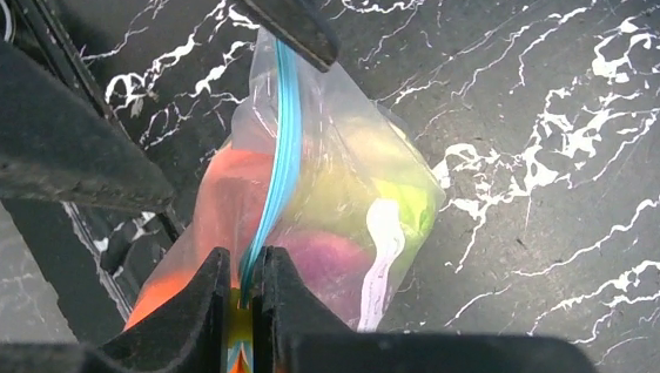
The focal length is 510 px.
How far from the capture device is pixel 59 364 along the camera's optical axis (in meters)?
0.031

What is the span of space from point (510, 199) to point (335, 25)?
178 mm

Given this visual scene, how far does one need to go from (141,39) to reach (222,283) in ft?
1.150

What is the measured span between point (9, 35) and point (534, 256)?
445 mm

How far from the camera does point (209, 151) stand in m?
0.394

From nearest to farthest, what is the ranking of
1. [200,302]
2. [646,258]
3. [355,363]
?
[355,363] < [200,302] < [646,258]

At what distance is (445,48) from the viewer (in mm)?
376

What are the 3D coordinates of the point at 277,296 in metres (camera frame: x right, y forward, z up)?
(-0.011, 0.101, -0.022)

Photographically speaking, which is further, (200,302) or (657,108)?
(657,108)

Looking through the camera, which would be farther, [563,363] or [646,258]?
[646,258]

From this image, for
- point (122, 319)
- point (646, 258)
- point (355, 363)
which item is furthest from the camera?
point (122, 319)

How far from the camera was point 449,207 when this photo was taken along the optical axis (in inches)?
14.69

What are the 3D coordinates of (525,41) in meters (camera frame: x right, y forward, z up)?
(0.134, 0.370, 0.100)

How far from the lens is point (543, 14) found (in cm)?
36.9

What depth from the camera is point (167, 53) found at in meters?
0.401

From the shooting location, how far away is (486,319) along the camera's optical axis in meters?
0.368

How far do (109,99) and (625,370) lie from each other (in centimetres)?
42.9

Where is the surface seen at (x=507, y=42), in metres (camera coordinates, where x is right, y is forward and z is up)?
(0.123, 0.371, 0.100)

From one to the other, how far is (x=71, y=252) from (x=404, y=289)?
10.78 inches

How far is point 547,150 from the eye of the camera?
367 mm

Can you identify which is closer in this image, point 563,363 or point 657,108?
point 563,363

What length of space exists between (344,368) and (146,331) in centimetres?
5.9

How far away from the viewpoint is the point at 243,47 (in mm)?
394
